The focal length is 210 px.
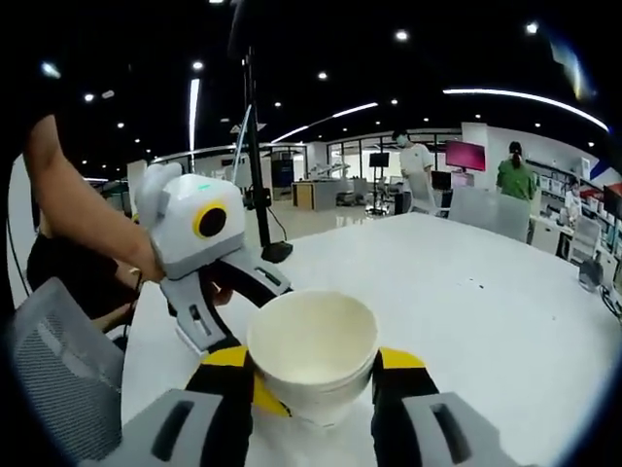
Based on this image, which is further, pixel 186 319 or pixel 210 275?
pixel 210 275

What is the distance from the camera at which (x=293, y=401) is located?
8.0cm

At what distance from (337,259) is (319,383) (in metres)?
0.42

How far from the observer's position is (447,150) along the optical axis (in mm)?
2123

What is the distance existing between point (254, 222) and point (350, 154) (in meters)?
3.41

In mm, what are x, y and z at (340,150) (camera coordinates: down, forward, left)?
(-2966, 5489, -854)

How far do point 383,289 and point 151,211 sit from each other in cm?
35.3

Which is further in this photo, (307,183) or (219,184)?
(307,183)

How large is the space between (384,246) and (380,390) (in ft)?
1.71

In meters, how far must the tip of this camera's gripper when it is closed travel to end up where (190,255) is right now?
0.11

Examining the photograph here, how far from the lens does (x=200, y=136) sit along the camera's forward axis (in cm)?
456.4

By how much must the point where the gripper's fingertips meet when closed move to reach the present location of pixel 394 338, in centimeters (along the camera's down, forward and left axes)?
(5.8, 10.8, -9.6)

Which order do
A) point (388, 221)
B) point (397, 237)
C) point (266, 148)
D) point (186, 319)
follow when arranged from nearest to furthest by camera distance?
point (186, 319) → point (397, 237) → point (388, 221) → point (266, 148)

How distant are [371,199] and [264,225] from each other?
16.146 ft

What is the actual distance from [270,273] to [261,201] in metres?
0.53

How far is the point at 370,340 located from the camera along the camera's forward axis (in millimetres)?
91

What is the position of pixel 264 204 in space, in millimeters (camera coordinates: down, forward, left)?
(-155, 665, 157)

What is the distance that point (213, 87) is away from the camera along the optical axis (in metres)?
2.45

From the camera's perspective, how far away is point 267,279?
17.4 cm

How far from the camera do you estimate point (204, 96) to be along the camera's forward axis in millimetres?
2681

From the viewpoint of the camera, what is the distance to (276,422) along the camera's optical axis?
0.14 m

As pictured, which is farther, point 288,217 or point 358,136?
point 358,136

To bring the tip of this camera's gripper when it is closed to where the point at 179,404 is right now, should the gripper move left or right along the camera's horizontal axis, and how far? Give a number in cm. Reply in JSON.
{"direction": "left", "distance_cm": 5.9}

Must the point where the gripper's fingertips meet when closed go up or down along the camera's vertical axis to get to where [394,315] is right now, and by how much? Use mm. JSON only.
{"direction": "down", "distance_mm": 41}

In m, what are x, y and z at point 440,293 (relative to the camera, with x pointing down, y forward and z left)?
(0.077, 0.316, -0.235)

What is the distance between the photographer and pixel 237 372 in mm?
75

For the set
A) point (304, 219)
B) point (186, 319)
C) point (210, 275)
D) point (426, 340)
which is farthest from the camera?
point (304, 219)
